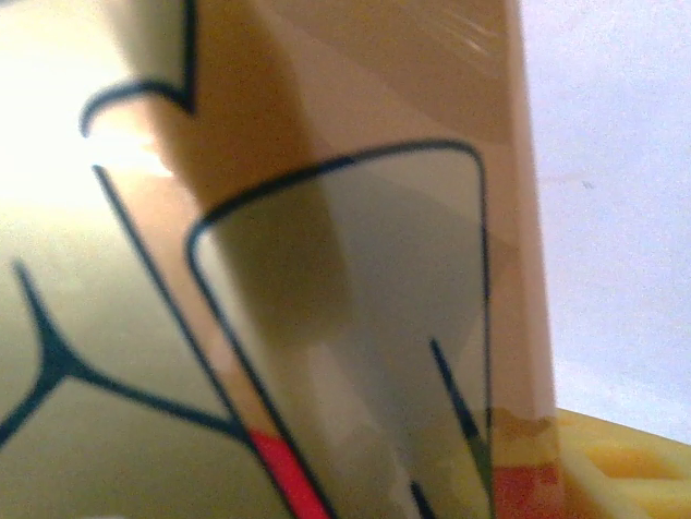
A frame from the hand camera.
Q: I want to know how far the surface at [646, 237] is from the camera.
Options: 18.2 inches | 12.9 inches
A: 12.9 inches
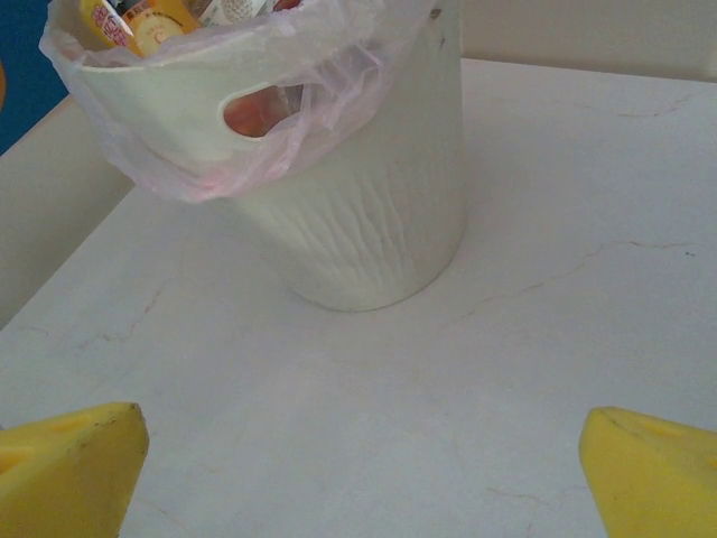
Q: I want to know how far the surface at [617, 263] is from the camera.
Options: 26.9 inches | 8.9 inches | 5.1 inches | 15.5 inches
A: 15.5 inches
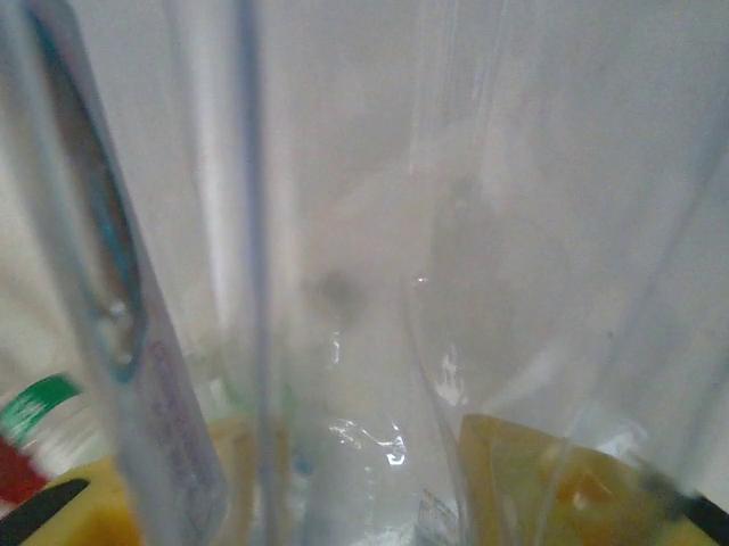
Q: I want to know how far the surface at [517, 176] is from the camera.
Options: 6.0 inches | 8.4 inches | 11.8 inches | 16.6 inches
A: 8.4 inches
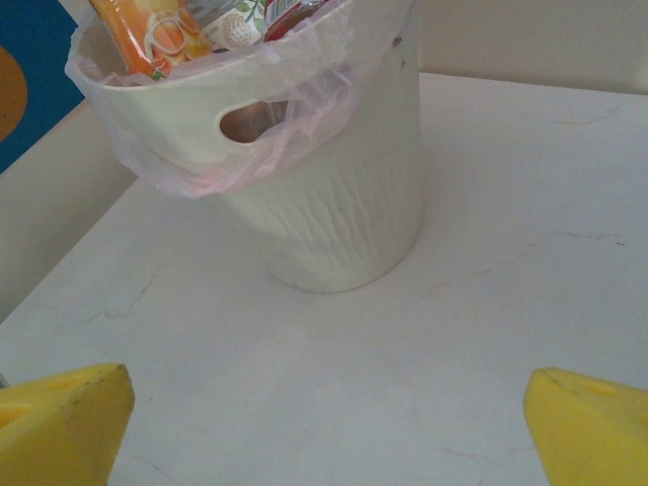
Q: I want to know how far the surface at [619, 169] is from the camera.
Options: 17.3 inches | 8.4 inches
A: 17.3 inches
